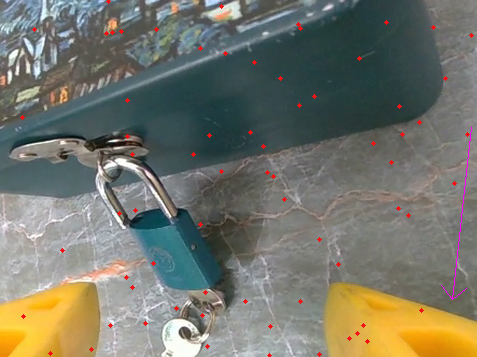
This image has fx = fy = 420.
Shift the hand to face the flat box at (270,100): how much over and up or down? right 1.2 cm, up 4.2 cm
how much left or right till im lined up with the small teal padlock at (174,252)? left 1.1 cm
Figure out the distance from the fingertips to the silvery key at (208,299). ~5.0 cm
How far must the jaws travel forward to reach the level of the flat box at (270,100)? ~1.6 cm
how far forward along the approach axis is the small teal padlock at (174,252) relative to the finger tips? ~3.1 cm
